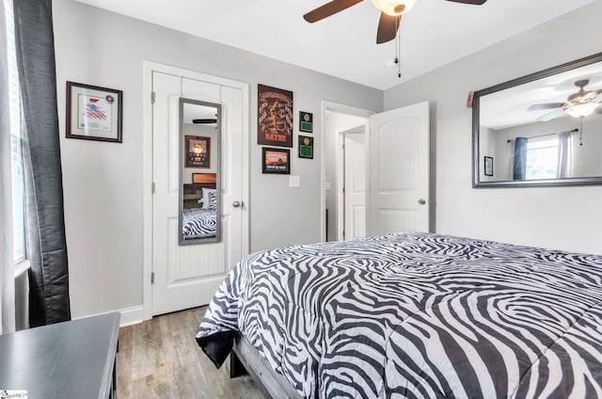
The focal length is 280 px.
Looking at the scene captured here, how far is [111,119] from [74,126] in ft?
0.78

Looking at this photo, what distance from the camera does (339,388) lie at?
29.6 inches

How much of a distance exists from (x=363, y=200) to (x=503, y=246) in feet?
9.20

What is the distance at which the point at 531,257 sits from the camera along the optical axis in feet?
4.25

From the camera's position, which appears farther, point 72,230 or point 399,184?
point 399,184

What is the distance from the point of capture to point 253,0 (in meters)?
2.04

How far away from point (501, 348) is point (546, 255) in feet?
3.57

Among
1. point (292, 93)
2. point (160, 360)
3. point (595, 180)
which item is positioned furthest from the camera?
point (292, 93)

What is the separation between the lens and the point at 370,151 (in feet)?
12.1

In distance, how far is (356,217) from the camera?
176 inches

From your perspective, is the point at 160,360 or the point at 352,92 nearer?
the point at 160,360

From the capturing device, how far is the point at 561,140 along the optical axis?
7.23ft

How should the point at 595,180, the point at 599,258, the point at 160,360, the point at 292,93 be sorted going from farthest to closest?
1. the point at 292,93
2. the point at 595,180
3. the point at 160,360
4. the point at 599,258

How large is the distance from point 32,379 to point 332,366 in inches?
26.5

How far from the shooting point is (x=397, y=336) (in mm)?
659

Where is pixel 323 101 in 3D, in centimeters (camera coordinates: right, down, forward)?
(25, -113, 322)

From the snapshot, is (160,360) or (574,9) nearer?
(160,360)

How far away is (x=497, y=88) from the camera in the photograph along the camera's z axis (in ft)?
8.44

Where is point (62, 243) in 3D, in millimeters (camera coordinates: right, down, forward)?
(-1303, 239, 1533)

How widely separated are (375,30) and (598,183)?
205 centimetres

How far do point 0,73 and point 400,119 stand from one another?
3.24 meters

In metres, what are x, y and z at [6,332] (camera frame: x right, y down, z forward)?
(-1.12, 0.51, 1.07)

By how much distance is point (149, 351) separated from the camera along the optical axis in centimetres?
179
